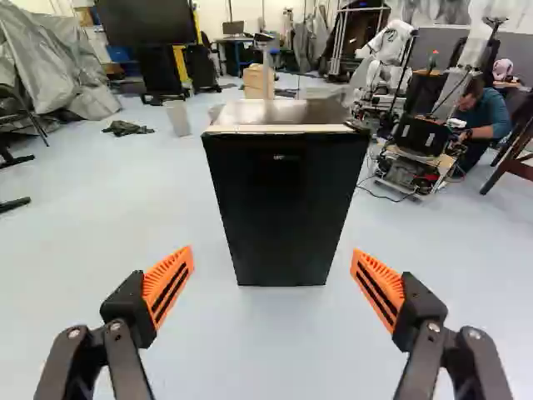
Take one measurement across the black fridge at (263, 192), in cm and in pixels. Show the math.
True size: about 45.4 cm
Edge pixels: (215, 192), (353, 192)
Apparent size = 353 - 215 = 138 px
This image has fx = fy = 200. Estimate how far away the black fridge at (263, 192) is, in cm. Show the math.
Depth = focal length * true size / apparent size = 200 * 45.4 / 138 = 65.8 cm
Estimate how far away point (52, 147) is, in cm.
255.1
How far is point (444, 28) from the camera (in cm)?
237.2
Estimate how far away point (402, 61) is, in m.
2.235
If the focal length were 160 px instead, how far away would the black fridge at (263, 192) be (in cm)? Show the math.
Depth = focal length * true size / apparent size = 160 * 45.4 / 138 = 52.6 cm
